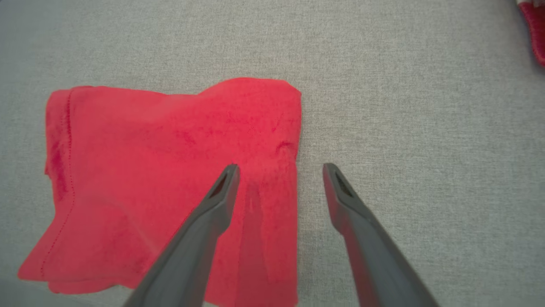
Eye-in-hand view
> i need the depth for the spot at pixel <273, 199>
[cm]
Its depth is about 14.5 centimetres.
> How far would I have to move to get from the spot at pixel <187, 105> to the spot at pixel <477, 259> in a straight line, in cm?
Approximately 23.4 centimetres.
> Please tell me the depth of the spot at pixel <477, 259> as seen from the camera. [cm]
About 13.9 centimetres.
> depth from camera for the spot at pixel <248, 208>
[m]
0.143 metres from the camera.
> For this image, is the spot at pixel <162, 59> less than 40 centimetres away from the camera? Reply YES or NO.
YES
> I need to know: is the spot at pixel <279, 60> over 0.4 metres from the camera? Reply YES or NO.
NO
